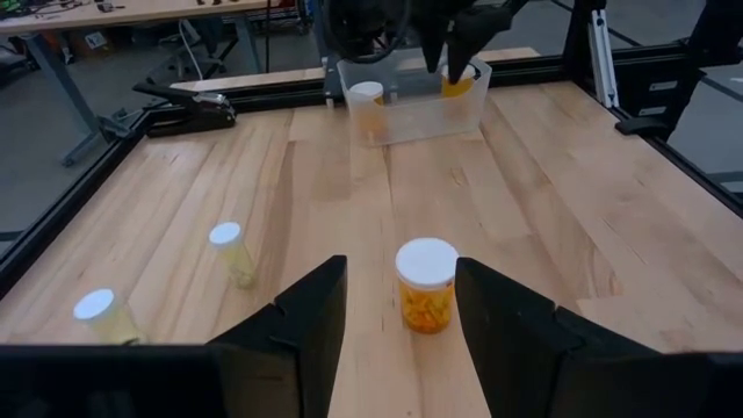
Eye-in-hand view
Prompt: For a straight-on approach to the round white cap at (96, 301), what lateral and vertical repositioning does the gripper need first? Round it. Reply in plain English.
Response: Correction is 8 in to the left and 4 in down.

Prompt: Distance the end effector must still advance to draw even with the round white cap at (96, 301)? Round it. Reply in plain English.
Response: 5 in ahead.

